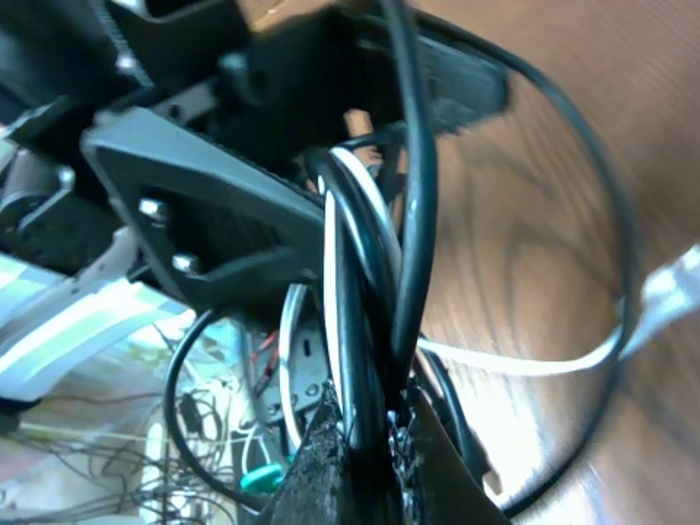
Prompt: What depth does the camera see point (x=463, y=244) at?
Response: 14.6 inches

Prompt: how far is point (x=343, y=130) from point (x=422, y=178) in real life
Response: 4.9 inches

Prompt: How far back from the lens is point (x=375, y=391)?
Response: 3.3 inches

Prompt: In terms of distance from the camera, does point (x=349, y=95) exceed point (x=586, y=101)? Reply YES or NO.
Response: NO

